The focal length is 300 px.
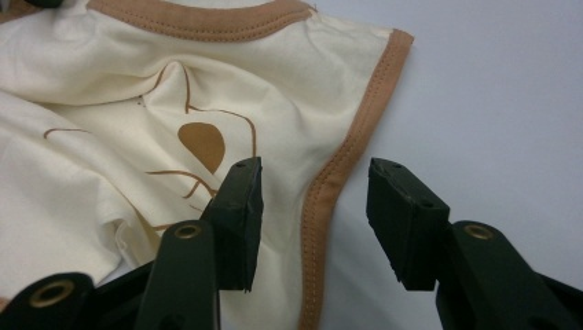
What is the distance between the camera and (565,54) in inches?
6.28

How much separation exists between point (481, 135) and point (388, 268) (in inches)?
3.12

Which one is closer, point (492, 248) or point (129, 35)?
point (492, 248)

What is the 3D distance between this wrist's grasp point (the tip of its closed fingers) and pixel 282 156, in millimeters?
16

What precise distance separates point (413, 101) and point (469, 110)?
0.090 ft

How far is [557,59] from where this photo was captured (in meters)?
0.158

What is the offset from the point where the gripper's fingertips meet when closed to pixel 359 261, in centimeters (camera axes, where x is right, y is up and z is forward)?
(1.8, -3.2, 0.5)

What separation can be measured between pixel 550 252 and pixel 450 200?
42 millimetres

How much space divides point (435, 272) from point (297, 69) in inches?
3.98

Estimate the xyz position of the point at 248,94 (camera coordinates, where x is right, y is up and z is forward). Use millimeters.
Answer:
(-19, 32, 136)

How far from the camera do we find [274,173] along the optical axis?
4.52 inches

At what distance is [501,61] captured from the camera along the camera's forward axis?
158mm

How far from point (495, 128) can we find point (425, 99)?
3.5 cm

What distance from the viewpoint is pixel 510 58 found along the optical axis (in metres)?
0.159

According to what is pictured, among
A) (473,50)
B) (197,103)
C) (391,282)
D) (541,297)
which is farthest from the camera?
(473,50)

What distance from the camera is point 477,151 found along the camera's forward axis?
0.449 ft

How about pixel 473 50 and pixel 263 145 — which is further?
pixel 473 50

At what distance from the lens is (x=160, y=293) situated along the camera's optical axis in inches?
2.04

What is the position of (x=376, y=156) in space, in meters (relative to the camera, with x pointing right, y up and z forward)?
(0.038, 0.004, 0.134)

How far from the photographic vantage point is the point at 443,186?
0.130 m

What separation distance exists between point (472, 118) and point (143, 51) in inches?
6.42

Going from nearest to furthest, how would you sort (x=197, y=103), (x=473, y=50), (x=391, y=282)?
(x=391, y=282) → (x=197, y=103) → (x=473, y=50)

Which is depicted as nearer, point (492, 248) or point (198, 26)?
point (492, 248)

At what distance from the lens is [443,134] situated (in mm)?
141

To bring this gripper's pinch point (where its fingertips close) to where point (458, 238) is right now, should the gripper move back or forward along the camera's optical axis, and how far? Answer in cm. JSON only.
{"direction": "back", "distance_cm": 4.7}

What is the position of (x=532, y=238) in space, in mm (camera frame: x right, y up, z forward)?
(99, -30, 121)

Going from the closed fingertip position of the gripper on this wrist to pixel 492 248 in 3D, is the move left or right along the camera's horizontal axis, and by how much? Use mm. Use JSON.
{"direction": "right", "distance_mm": 34}
